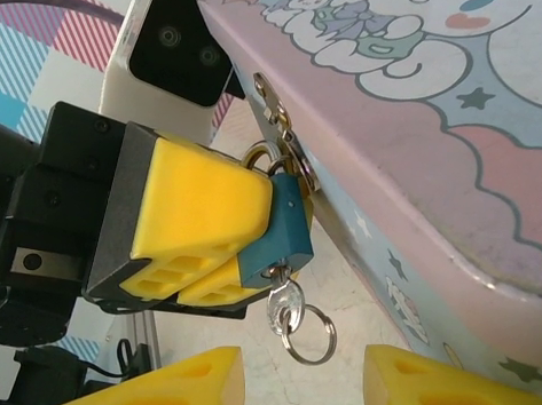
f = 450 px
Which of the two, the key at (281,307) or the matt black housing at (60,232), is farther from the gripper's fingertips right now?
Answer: the matt black housing
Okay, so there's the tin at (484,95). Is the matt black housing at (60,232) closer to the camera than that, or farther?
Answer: farther
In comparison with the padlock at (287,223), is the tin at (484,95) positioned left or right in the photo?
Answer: right
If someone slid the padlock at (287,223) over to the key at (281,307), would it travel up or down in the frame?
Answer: down
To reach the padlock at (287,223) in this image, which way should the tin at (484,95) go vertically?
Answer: down
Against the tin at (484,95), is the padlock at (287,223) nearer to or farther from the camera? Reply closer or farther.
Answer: farther
